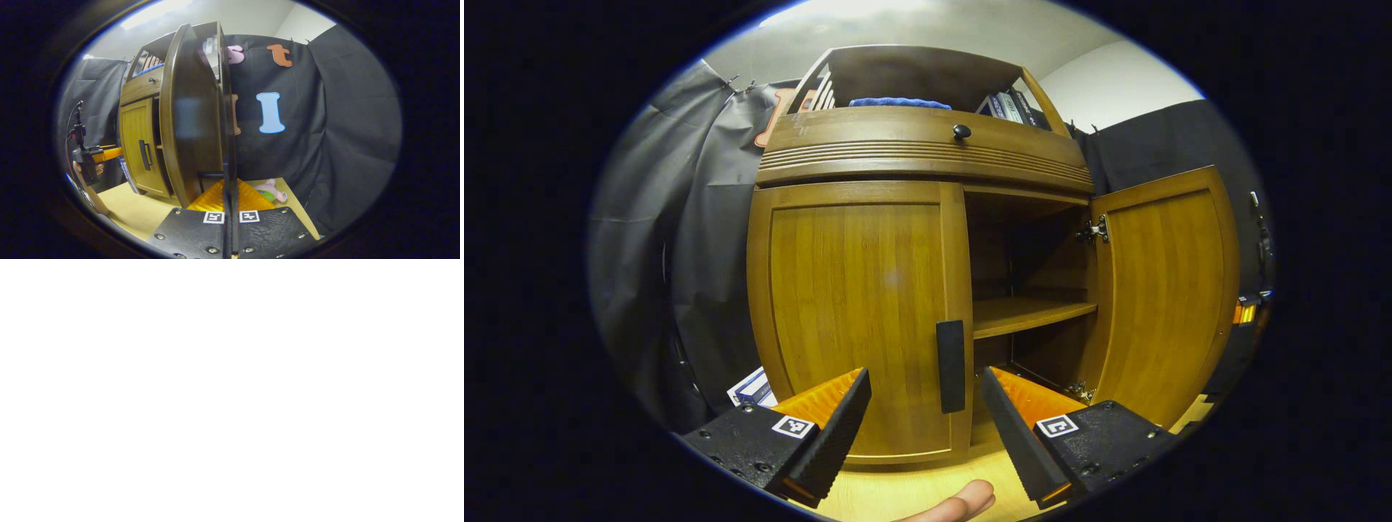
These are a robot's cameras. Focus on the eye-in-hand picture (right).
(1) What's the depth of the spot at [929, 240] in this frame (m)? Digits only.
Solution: 0.259
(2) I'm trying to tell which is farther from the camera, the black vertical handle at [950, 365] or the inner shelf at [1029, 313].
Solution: inner shelf
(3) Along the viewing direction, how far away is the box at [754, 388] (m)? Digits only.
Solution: 0.238
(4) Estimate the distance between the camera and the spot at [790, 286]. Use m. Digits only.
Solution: 0.221
